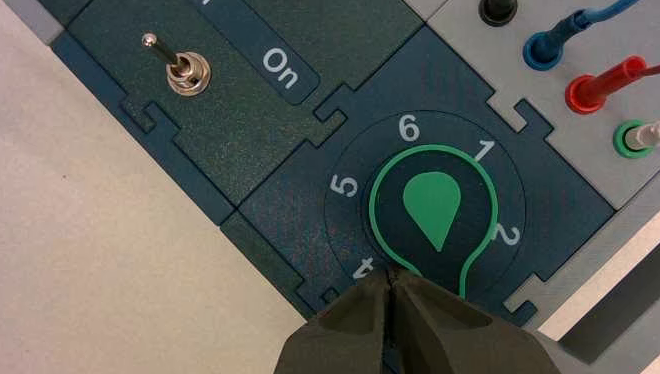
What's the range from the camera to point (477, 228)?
Close to 132 millimetres.

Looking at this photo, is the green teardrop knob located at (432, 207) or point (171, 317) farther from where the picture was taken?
I think point (171, 317).

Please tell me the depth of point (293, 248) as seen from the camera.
Looks like 159 millimetres.

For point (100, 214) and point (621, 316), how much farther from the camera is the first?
It's 113 millimetres farther away.

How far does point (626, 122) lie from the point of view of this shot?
I'd say 145 millimetres.

